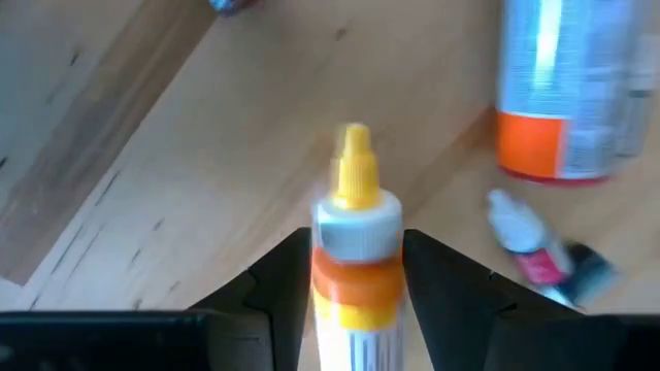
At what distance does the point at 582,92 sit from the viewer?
9.0 cm

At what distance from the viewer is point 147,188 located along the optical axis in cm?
11.3

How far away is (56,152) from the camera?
10.4 centimetres

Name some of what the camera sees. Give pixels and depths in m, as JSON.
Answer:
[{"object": "larger orange bottle", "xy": [562, 93], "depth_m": 0.092}]

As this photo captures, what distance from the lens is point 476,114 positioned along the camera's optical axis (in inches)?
4.82

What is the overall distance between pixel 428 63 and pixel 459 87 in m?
0.015

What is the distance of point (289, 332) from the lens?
0.241 feet

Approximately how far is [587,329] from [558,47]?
0.258 feet

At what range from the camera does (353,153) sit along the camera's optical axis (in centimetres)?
10.0

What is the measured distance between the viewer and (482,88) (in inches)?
4.67

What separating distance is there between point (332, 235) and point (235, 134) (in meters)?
0.047

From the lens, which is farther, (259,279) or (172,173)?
(172,173)

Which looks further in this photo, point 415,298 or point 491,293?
point 415,298

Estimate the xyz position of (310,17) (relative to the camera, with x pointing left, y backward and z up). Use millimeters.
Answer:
(6, -101, 52)

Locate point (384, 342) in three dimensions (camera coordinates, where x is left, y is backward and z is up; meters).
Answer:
(-0.017, -0.105, -0.049)

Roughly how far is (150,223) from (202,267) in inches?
1.01

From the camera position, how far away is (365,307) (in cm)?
10.0

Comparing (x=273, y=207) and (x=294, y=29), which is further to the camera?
(x=273, y=207)
